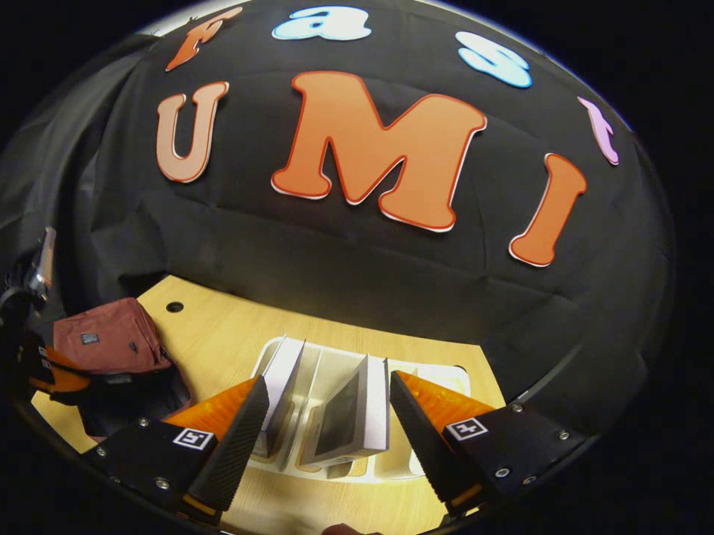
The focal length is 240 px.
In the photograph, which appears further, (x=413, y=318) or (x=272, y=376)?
(x=413, y=318)

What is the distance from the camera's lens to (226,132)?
37.6 cm

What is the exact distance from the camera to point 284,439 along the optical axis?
12.05 inches

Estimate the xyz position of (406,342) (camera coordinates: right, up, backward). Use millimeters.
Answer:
(152, -246, -666)

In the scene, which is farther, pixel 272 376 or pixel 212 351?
pixel 212 351

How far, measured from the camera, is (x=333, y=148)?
0.39 m

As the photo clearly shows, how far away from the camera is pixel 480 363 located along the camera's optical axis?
2.068 ft

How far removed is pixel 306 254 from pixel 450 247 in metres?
0.32

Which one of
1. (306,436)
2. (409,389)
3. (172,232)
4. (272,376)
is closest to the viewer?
(409,389)

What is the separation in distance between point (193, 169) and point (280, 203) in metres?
0.25

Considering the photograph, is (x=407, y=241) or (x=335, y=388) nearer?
(x=335, y=388)

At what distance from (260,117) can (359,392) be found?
1.844 feet

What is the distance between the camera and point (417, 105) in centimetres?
32.5

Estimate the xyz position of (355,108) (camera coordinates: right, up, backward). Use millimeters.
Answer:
(13, 323, -342)

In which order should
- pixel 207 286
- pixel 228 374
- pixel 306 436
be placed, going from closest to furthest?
1. pixel 306 436
2. pixel 228 374
3. pixel 207 286

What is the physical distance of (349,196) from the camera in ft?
1.45

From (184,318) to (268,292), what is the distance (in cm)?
26.3

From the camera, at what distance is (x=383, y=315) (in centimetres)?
62.7

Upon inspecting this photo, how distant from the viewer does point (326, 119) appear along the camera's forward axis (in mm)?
357

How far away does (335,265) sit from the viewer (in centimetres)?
54.6

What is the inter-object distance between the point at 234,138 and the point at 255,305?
0.53 metres

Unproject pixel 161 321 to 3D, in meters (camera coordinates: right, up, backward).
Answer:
(-0.526, -0.168, -0.474)

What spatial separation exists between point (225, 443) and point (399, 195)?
455 mm
